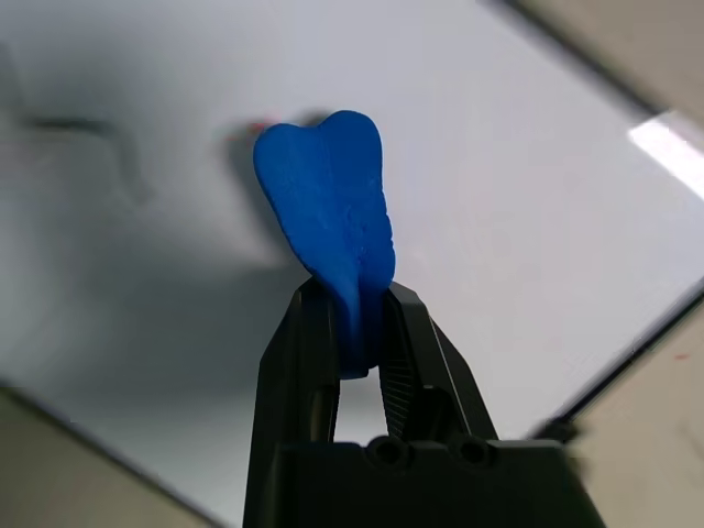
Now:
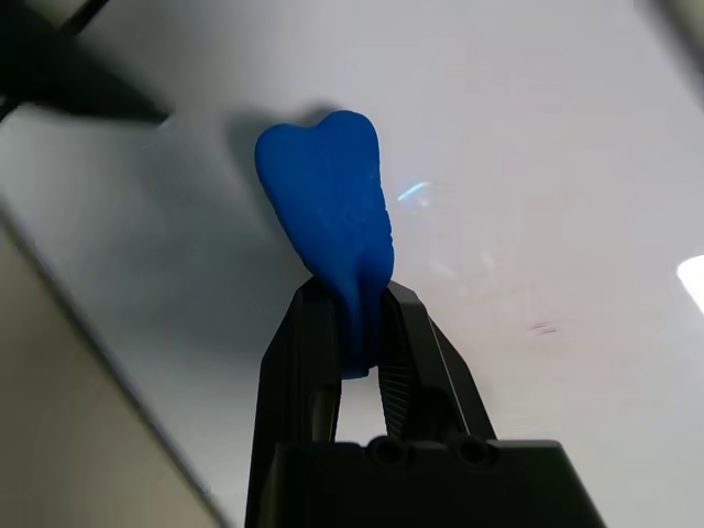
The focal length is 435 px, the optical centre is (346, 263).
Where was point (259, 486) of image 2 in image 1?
on the gripper
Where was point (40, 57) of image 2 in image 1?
out of view
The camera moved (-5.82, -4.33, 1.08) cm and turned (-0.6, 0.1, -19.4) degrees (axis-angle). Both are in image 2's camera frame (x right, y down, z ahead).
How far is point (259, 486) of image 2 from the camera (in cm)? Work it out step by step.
In image 1: it moves with the camera, so can't triangulate
Estimated depth ≈ 6.7 cm
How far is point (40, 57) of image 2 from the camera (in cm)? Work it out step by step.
In image 1: out of view, so can't triangulate
Estimated depth ≈ 9.2 cm
